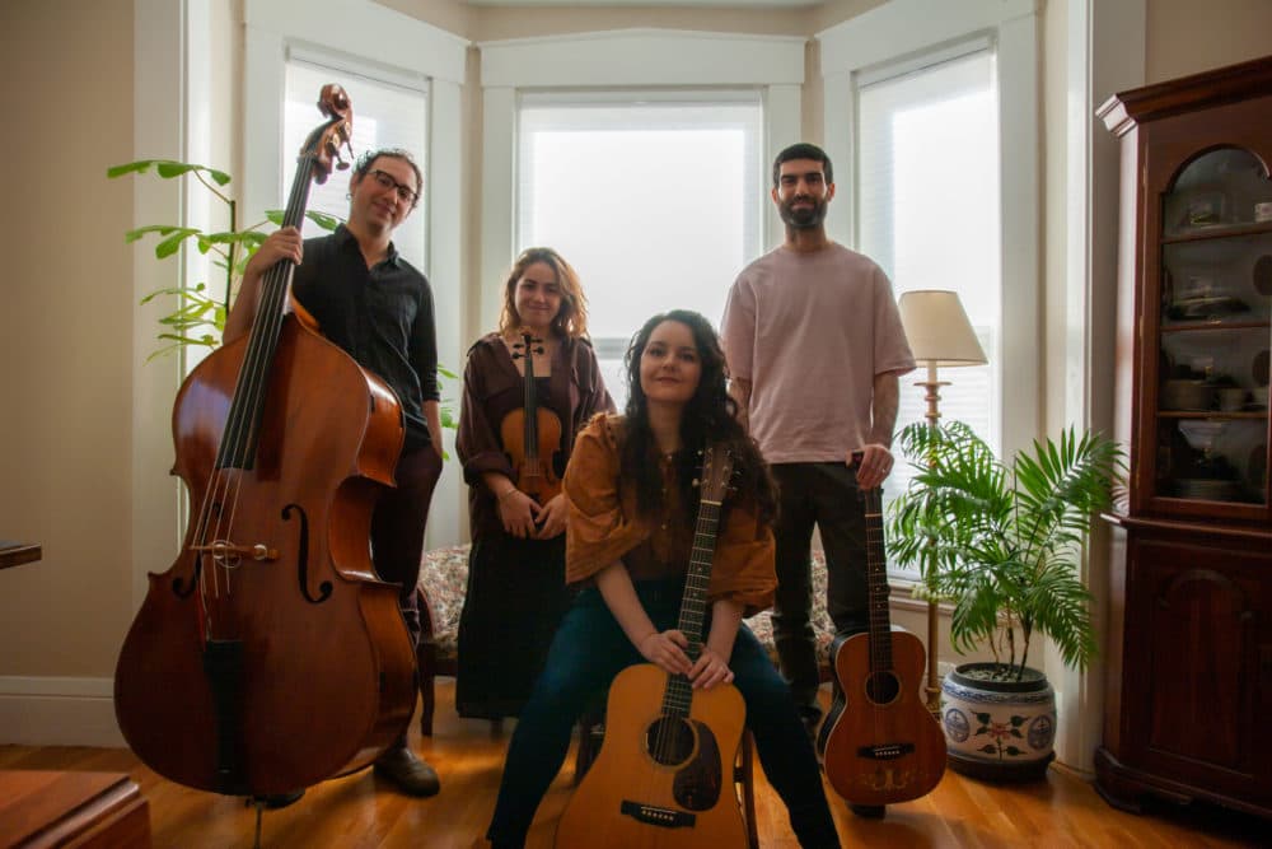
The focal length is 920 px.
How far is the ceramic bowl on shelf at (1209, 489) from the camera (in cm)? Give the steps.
Edges: (1177, 488), (1234, 491)
Real span ~ 13.8 cm
Span in the image = sqrt((1234 - 1177)**2 + (491 - 488)**2) = 57 px
Distance from the camera = focal length * real span / span in the image = 920 * 13.8 / 57 = 222.7 cm
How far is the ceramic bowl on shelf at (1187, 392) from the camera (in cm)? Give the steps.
Edges: (1162, 394), (1212, 394)
Real span ~ 12.6 cm
Span in the image = 1212 - 1162 = 50 px
Distance from the camera = focal length * real span / span in the image = 920 * 12.6 / 50 = 231.8 cm
